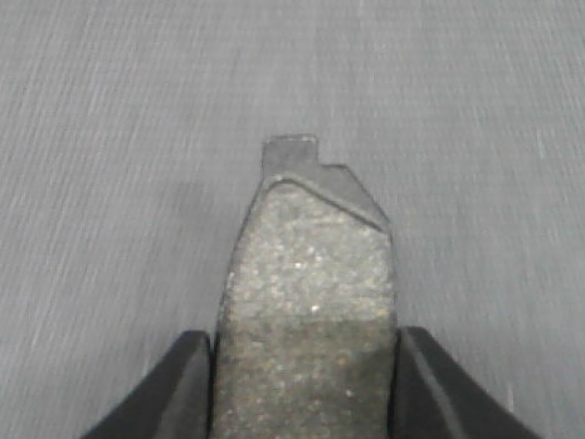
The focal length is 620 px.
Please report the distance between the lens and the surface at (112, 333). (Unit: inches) approximately 5.9 in
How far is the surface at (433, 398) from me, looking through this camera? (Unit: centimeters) approximately 9.2 cm
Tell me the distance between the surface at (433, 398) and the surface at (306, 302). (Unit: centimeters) approximately 3.1 cm
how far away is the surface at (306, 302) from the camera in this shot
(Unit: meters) approximately 0.115 m
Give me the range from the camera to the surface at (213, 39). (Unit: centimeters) approximately 15.0 cm
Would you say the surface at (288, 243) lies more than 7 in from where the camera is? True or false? false
